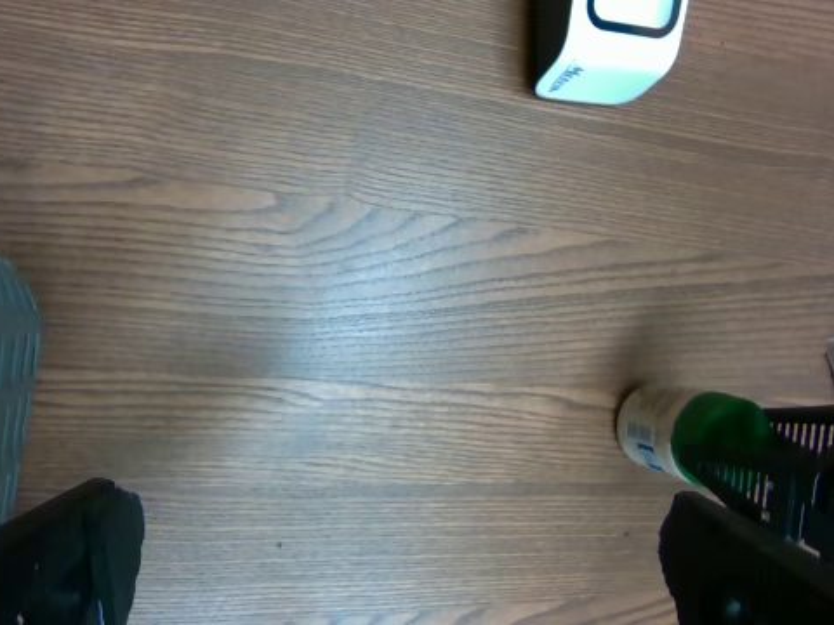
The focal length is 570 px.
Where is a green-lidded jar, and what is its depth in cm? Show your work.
Pixel: (668, 417)
Edge pixels: (618, 427), (769, 445)
Span in pixels = √((769 − 618)² + (445 − 427)²) = 152 px
Actual span ≈ 10.4 cm
Depth = focal length × actual span / span in pixels = 570 × 10.4 / 152 = 39.0 cm
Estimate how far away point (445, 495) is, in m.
0.41
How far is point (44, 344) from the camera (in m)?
0.34
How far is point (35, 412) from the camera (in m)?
0.34
